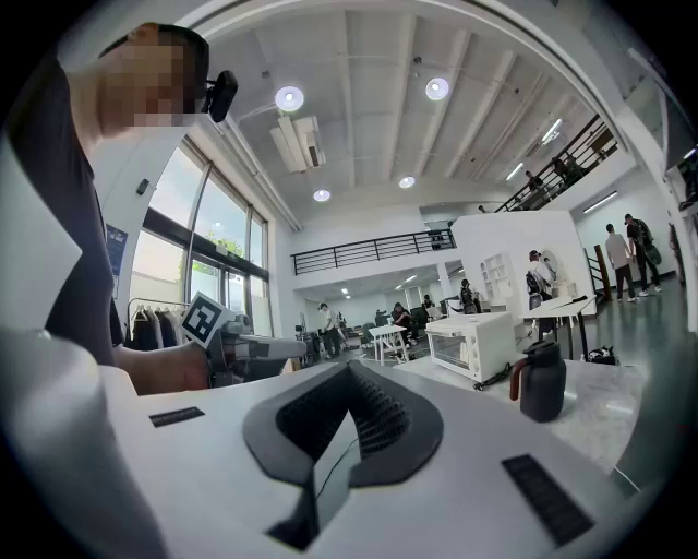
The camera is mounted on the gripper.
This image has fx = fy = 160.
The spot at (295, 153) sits 330.9 cm from the camera.
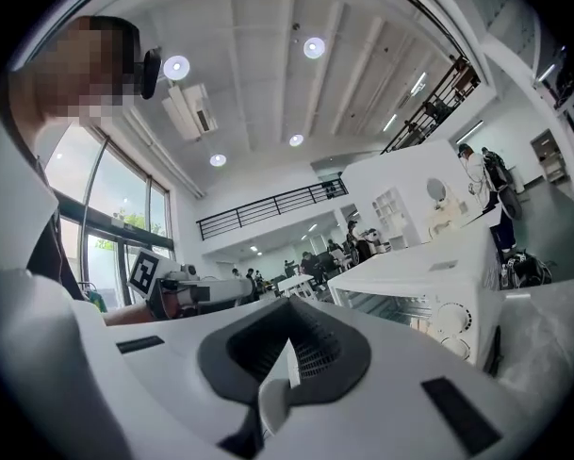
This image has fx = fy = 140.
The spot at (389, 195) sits 360.2 cm from the camera.
